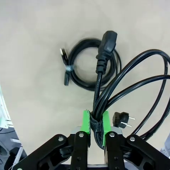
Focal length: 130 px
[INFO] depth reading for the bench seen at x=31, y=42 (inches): 11
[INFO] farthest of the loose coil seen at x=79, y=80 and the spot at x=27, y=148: spot at x=27, y=148
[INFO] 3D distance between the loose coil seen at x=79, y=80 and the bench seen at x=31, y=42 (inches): 6
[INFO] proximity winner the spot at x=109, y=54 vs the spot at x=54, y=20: spot at x=109, y=54
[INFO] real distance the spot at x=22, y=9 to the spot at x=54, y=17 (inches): 4
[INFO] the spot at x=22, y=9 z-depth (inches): 10
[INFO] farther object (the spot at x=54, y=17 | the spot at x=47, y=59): spot at x=47, y=59
